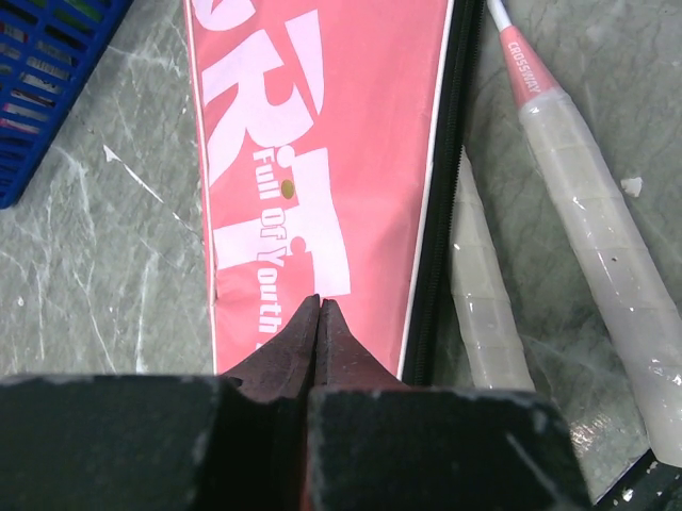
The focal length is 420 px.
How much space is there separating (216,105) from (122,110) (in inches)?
5.42

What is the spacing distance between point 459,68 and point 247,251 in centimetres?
16.0

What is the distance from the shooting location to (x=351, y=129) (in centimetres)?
22.5

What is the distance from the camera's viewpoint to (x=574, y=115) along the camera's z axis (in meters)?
0.187

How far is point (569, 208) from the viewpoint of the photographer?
7.25 inches

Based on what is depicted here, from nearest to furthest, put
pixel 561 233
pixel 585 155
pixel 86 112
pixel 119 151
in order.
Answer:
1. pixel 585 155
2. pixel 561 233
3. pixel 119 151
4. pixel 86 112

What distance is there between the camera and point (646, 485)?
0.180 metres

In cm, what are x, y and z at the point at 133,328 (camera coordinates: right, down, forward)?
(-16.4, 5.6, 33.0)

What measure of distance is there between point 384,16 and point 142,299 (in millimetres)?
265

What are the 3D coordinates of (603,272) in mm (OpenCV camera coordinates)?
(112, 6, 175)

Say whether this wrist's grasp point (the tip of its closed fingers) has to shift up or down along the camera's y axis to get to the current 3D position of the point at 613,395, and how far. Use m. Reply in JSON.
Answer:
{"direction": "down", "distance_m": 0.045}

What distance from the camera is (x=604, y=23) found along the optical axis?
0.672ft

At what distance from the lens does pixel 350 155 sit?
224 millimetres

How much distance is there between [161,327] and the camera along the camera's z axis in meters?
0.317

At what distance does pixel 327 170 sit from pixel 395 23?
3.32 inches

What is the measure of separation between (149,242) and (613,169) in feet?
1.031

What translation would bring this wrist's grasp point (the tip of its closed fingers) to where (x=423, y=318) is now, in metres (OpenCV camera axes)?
(0.046, 0.011, 0.048)

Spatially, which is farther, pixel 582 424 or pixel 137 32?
pixel 137 32

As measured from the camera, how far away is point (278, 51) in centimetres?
25.2

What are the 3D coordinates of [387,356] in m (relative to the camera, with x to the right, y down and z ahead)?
(0.024, 0.049, 0.208)

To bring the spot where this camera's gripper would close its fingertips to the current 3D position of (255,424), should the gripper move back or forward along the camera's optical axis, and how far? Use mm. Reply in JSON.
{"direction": "back", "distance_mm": 105}

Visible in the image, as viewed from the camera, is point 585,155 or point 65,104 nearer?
point 585,155

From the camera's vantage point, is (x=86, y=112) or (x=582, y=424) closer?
(x=582, y=424)

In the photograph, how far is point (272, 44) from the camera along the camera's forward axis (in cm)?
25.5

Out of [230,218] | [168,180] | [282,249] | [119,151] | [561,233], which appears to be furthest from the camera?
[119,151]

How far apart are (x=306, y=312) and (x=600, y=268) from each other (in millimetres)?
132

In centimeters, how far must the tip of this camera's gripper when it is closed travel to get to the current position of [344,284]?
7.8
